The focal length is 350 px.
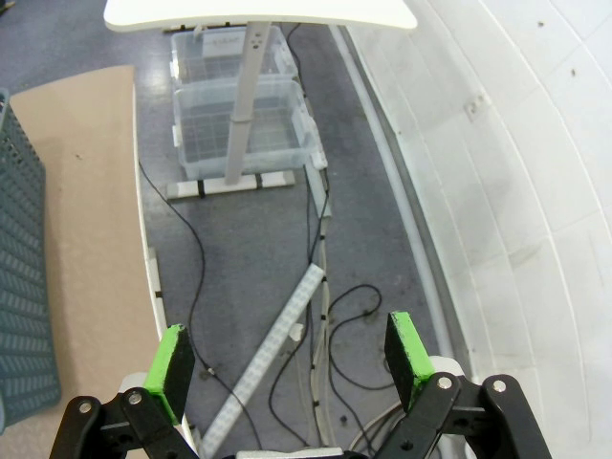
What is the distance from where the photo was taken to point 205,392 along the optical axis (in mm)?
1068

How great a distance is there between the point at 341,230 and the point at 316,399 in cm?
64.9

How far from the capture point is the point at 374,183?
1.487 meters

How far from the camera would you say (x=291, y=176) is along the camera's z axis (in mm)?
1377

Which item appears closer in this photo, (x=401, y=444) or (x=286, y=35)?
(x=401, y=444)

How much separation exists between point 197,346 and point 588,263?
1.242 meters

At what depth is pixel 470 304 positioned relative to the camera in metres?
1.226

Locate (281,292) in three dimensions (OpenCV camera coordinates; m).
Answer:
(-0.087, 0.194, 1.241)

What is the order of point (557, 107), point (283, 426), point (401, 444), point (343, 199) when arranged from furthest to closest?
point (343, 199)
point (283, 426)
point (557, 107)
point (401, 444)

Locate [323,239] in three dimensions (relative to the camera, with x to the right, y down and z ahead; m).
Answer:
(0.068, 0.006, 1.344)

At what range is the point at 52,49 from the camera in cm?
133.8

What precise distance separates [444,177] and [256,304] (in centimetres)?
85.3

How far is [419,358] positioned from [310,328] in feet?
3.778

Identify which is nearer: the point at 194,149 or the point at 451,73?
the point at 451,73

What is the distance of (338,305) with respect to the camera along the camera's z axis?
1271 mm

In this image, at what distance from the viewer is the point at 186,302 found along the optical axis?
115.2 cm

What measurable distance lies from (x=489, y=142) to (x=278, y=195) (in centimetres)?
80.6

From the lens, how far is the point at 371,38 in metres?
1.513

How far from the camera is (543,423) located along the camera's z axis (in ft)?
2.874

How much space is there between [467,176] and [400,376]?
3.949ft

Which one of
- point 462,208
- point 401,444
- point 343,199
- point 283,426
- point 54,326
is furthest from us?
point 343,199

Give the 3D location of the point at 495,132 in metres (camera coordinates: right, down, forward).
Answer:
(0.617, -0.343, 0.982)

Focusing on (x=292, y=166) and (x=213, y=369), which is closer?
(x=213, y=369)
